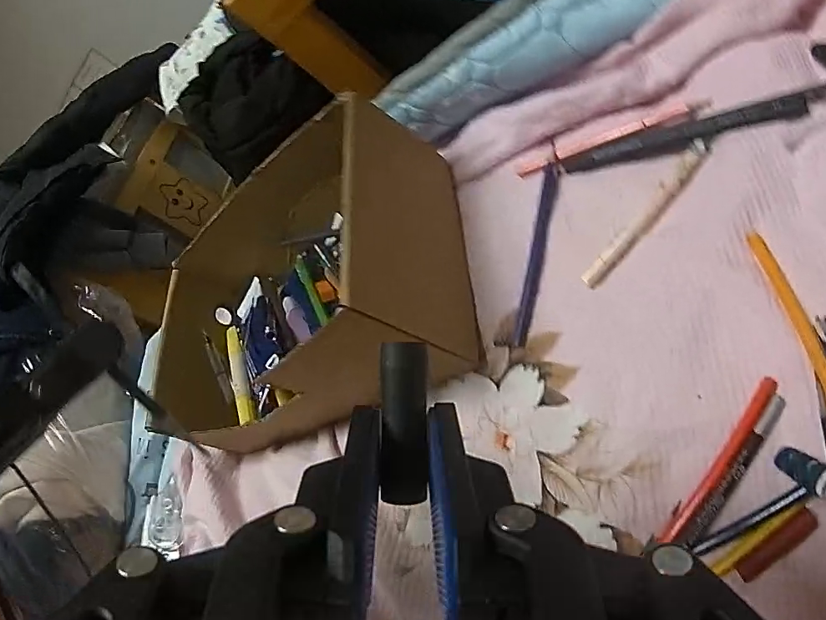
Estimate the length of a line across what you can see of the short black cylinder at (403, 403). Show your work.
Physical span ≈ 3.9 cm
Opposite edges: (403, 342), (404, 505)
Span in the image = √((404 - 403)² + (505 - 342)²) = 163 px
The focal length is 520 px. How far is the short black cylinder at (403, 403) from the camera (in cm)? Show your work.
Distance from the camera = focal length × physical span / span in the image = 520 × 3.9 / 163 = 12.4 cm
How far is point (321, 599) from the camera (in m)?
0.066
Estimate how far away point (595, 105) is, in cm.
31.3
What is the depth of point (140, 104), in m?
0.896
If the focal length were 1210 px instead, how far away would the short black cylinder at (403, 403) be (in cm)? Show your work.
Distance from the camera = focal length × physical span / span in the image = 1210 × 3.9 / 163 = 29.0 cm
